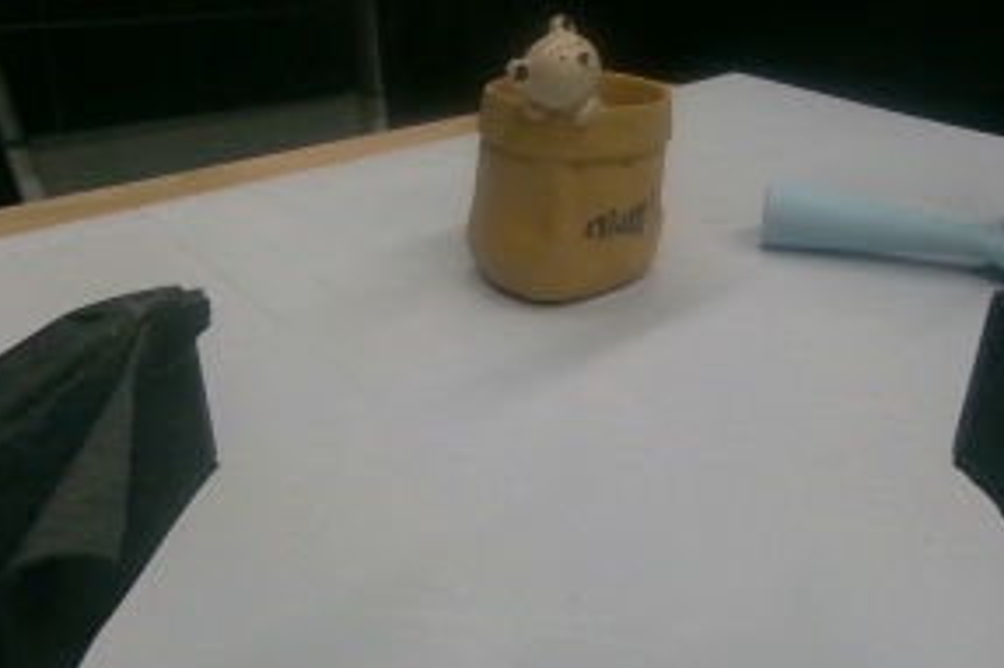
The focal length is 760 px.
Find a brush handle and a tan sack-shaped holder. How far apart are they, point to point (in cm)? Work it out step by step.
Brush handle: at (816, 218), depth ~ 34.4 cm
Tan sack-shaped holder: at (568, 180), depth ~ 27.9 cm
Offset across the image ~ 11.5 cm
Depth offset = 34.4 - 27.9 = 6.5 cm
Straight-line distance = sqrt(offset across the image**2 + depth offset**2) = sqrt(11.5**2 + 6.5**2) = 13.2 cm
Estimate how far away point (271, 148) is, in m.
1.696
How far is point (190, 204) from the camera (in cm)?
38.8
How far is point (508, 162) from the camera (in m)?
0.285
